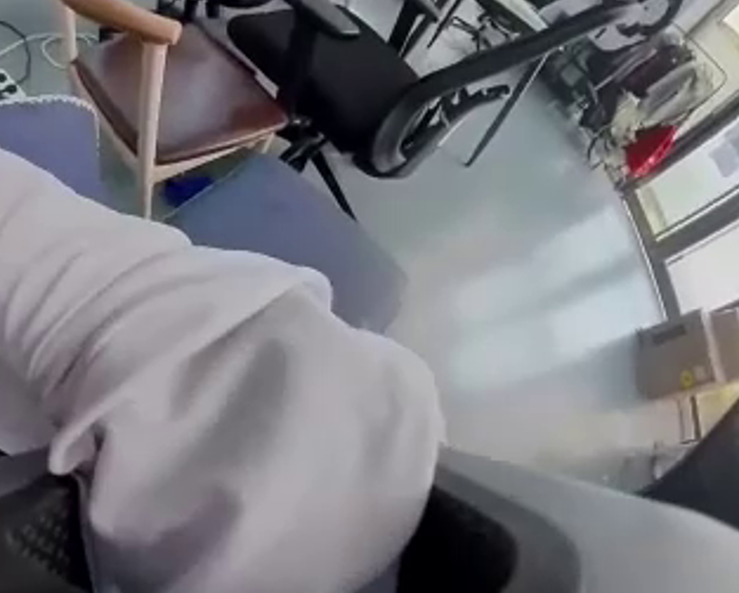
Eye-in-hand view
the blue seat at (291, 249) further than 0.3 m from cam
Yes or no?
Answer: yes
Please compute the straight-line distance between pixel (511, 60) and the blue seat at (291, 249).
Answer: 0.531 m
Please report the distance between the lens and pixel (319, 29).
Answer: 0.570 m
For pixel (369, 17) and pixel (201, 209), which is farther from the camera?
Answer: pixel (369, 17)
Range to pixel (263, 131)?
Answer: 0.696 m
